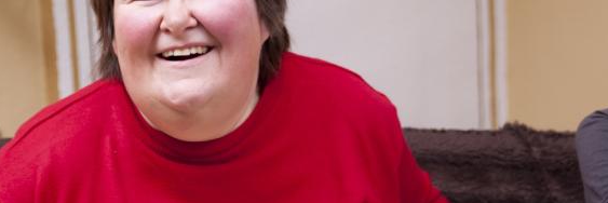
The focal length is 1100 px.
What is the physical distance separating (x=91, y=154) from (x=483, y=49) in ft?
6.49

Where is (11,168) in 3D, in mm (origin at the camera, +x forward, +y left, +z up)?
(1533, 398, -92)

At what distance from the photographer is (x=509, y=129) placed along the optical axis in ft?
7.63

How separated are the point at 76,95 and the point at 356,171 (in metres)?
0.43

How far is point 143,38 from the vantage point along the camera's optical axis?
4.89 feet

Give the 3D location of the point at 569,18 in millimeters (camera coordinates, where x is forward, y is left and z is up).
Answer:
(3117, -762, 238)

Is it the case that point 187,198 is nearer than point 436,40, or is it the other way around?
point 187,198

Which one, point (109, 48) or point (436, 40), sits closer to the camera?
point (109, 48)

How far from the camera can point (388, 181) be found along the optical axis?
68.3 inches

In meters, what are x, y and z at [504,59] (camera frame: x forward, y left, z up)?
(3.32, -0.61, 0.13)

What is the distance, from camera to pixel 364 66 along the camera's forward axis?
333 centimetres

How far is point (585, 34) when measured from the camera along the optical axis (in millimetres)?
3088

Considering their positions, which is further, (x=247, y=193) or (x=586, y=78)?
(x=586, y=78)

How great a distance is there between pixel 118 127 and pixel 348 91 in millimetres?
367

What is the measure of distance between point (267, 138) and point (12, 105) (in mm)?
1754

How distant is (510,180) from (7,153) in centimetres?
108

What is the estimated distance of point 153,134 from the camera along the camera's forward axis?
1.57 metres

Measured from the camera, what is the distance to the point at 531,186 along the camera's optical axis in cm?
222

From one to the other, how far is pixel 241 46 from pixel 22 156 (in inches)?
13.3

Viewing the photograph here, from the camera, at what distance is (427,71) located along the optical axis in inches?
132

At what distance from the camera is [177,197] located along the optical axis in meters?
1.57
